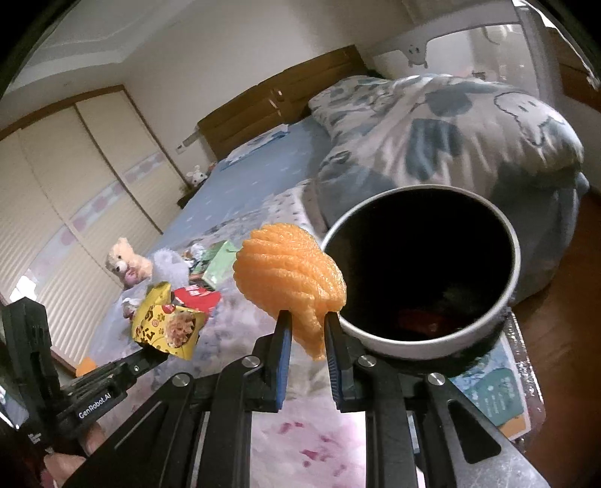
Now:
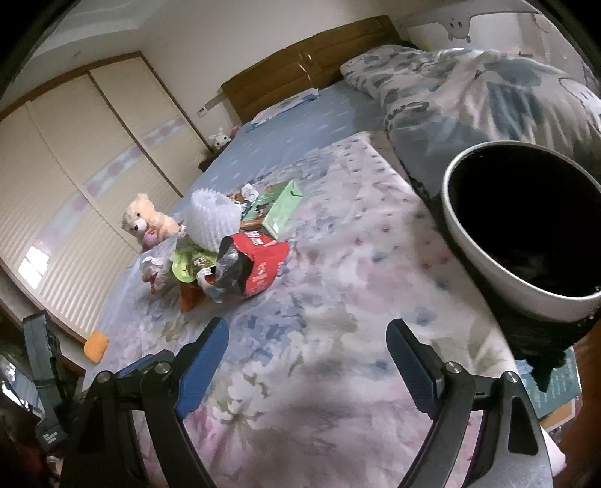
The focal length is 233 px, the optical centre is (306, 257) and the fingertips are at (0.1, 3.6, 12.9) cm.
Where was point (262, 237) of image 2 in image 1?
[200, 288]
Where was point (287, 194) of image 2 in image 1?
[223, 251]
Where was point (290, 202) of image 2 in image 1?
[226, 257]
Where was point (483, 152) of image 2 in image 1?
[377, 203]
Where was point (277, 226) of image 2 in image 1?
[215, 278]
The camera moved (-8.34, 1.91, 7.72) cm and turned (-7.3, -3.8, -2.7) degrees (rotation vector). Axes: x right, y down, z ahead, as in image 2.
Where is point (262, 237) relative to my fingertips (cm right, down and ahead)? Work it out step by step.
In image 1: (200, 288)
Lens distortion: too large to triangulate
Depth by eye: about 22.8 cm
Right of the camera = (x - centre x) * depth / focal length = (262 - 306) * 22.8 / 233 = -4.3 cm
Down from the camera = (y - centre y) * depth / focal length = (237 - 257) * 22.8 / 233 = -2.0 cm
Offset = (right, down, depth) - fingertips = (-4.3, -2.0, 22.8) - (0.1, 3.6, 12.9) = (-4.4, -5.6, 9.9) cm
Between the fingers? no
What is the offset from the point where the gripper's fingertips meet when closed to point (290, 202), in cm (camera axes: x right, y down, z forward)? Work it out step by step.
In image 1: (226, 257)
Lens distortion: too large to triangulate
Depth by eye: about 29.1 cm
Right of the camera: about -2.0 cm
Down from the camera: about -7.1 cm
Offset = (right, down, depth) - fingertips = (-2.0, -7.1, 29.1) - (0.1, 3.6, 12.9) = (-2.1, -10.7, 16.2) cm
Between the fingers? no
